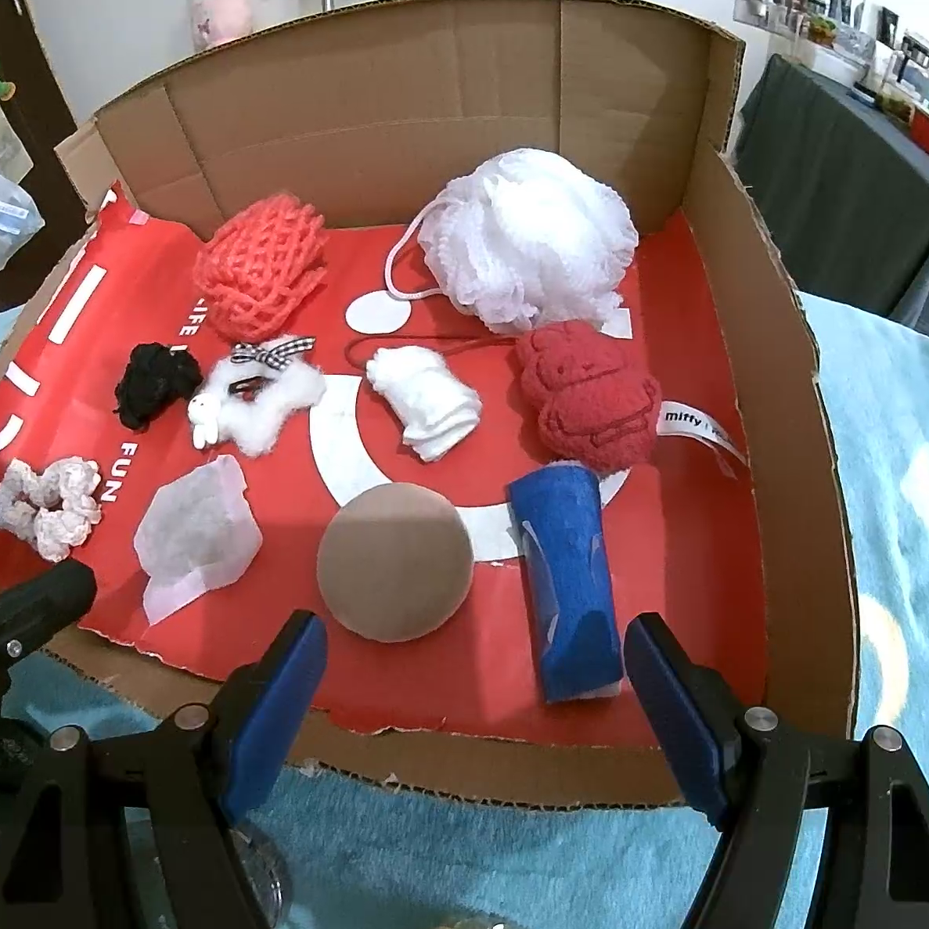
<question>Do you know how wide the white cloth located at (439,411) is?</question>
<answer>about 0.026 metres</answer>
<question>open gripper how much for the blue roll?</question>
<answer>about 0.025 metres</answer>
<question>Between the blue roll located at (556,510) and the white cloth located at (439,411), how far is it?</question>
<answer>about 0.052 metres</answer>
